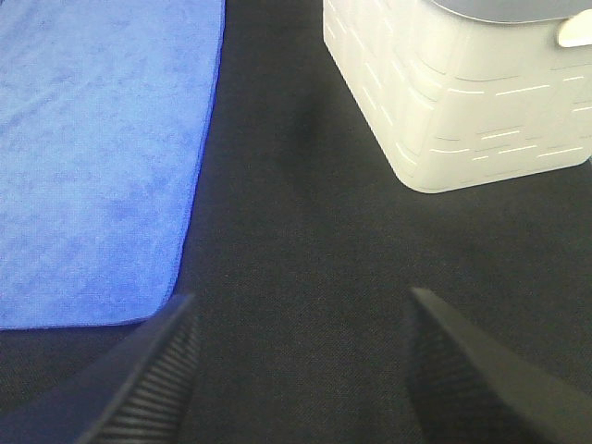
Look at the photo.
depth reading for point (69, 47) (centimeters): 50.1
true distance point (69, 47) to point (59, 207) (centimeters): 22.9
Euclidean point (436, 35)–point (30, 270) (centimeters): 31.0
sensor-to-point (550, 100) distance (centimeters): 30.9
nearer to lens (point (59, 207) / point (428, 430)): point (428, 430)
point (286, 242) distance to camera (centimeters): 35.2
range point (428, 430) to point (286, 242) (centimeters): 25.2
